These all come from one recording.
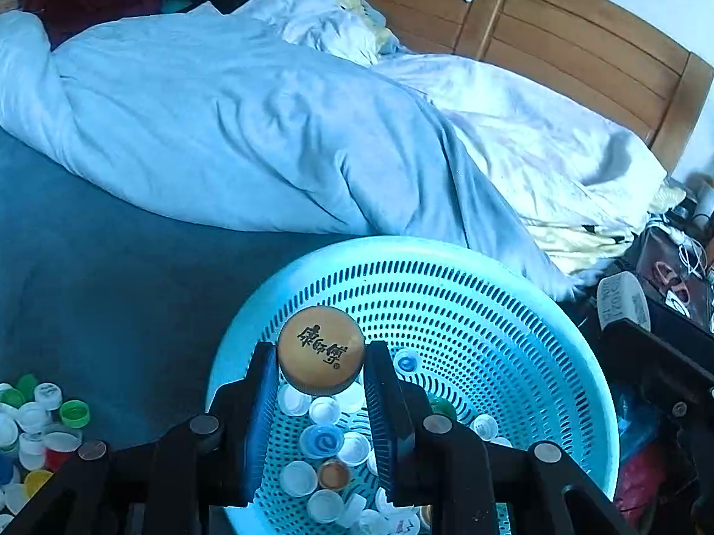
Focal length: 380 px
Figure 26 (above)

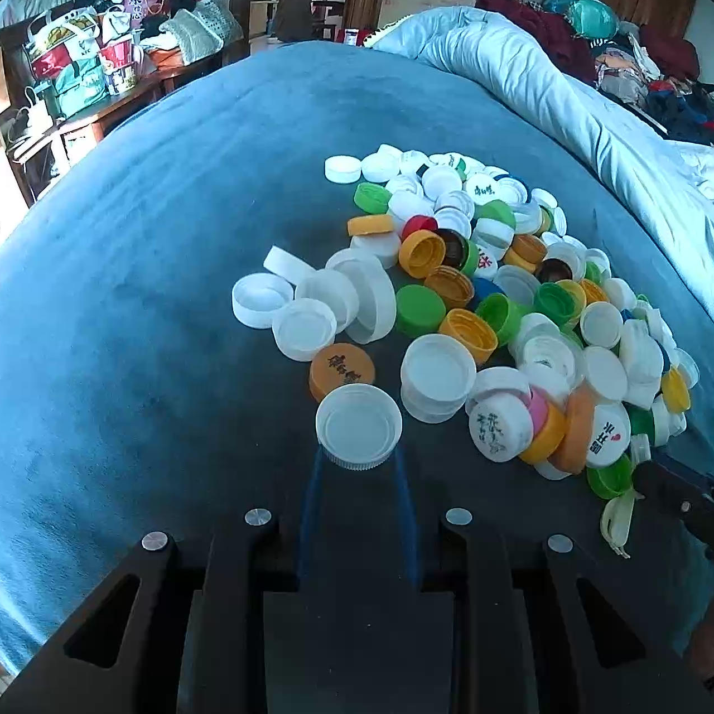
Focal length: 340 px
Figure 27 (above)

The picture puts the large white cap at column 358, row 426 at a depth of 12.2 centimetres.
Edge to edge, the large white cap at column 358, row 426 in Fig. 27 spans 3.1 centimetres.
